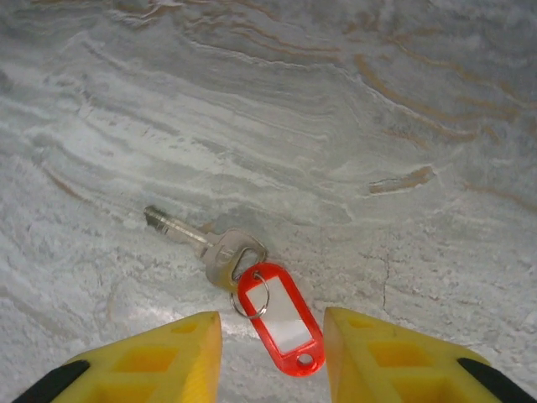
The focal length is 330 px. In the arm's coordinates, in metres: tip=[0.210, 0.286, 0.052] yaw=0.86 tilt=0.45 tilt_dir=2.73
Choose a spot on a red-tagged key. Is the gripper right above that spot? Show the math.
Red-tagged key: at (288, 329)
Where the gripper would land: (285, 292)
Error right in the picture ≈ 0.000 m
Error up in the picture ≈ -0.016 m
Picture right, in the arm's axes = (cos(yaw), sin(yaw)) = (cos(0.86), sin(0.86)) = (0.652, 0.758)
Picture up, in the arm's axes = (-sin(yaw), cos(yaw)) = (-0.758, 0.652)
Move = error right × picture right + error up × picture up = 0.000 × (0.652, 0.758) + (-0.016) × (-0.758, 0.652) = (0.012, -0.010) m
Goal = tip + move = (0.210, 0.286) + (0.012, -0.010) = (0.222, 0.276) m
Length of the move = √(0.012² + (-0.010)²) = 0.016 m
Lined up (within 0.02 m)? 0.016 < 0.02, so yes
